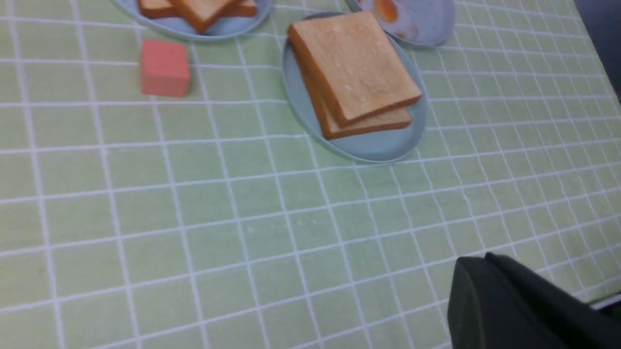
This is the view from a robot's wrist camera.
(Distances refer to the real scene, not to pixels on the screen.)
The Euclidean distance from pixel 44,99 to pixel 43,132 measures 0.03m.
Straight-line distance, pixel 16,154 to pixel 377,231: 0.32m.
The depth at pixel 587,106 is 0.73m.
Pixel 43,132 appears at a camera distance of 0.34m.
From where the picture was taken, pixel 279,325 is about 0.37m away.
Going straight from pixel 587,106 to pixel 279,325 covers 0.65m.
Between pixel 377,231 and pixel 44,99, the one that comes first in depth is pixel 44,99.
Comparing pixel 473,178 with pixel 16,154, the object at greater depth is pixel 473,178.
